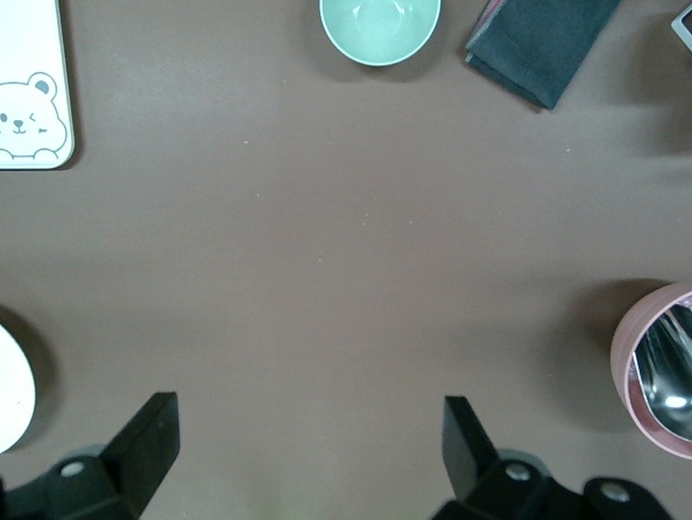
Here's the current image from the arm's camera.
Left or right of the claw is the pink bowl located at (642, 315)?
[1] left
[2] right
2
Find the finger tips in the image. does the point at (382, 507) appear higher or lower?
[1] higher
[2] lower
2
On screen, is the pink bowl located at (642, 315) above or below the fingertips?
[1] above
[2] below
1
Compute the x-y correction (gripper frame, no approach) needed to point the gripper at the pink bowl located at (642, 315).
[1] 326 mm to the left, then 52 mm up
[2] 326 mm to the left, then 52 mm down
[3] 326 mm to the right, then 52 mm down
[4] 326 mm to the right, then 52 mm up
3
